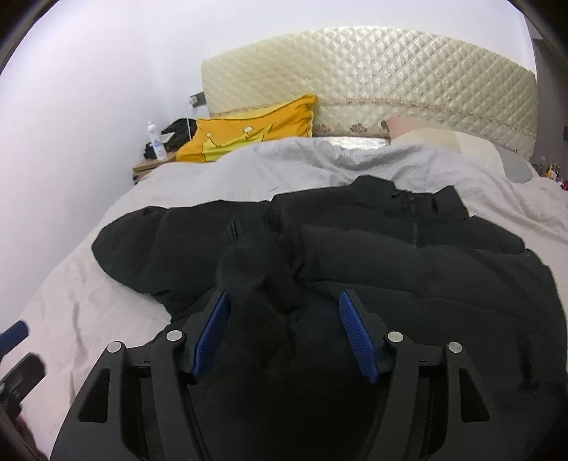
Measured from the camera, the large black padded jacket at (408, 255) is 177 millimeters away.
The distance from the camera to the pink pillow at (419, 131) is 520 millimeters.
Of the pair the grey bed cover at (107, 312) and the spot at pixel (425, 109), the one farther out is the spot at pixel (425, 109).
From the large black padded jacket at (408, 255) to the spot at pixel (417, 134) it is 554 millimeters.
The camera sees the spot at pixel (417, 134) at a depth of 515 millimeters.
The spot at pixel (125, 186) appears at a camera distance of 1019 millimeters.
